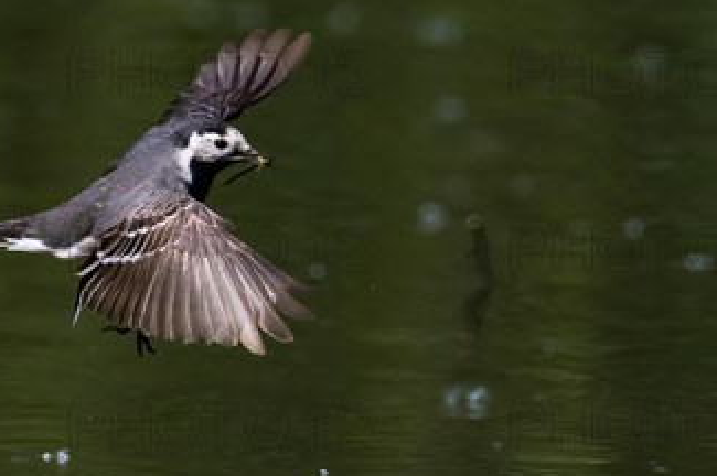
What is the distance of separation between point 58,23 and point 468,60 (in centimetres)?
312

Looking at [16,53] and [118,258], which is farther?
[16,53]

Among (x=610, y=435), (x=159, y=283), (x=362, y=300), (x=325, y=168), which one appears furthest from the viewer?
(x=325, y=168)

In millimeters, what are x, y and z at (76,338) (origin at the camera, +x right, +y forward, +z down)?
(-1334, 13141, 474)

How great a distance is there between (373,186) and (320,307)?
2.81m

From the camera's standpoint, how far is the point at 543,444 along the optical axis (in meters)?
11.4

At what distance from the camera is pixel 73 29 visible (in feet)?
67.5

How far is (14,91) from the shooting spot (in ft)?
61.5

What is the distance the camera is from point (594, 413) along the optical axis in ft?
39.4

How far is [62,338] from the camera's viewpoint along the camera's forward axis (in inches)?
516

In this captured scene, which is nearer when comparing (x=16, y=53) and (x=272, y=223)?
(x=272, y=223)

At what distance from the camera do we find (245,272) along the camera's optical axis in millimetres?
9431

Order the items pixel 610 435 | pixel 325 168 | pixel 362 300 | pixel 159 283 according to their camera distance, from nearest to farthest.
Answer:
pixel 159 283
pixel 610 435
pixel 362 300
pixel 325 168

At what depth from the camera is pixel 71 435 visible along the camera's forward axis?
36.9 ft

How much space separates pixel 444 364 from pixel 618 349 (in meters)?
0.95

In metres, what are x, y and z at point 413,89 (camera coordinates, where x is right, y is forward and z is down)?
(0.38, 19.08, -1.02)

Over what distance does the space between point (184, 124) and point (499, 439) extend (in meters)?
2.00

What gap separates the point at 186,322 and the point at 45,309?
14.4 ft

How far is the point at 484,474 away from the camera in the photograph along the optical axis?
35.7 feet

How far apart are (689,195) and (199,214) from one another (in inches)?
292

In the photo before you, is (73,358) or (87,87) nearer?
(73,358)

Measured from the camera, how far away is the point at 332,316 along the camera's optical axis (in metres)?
13.8

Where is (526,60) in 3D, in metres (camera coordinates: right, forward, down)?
(1.21, 20.17, -1.28)
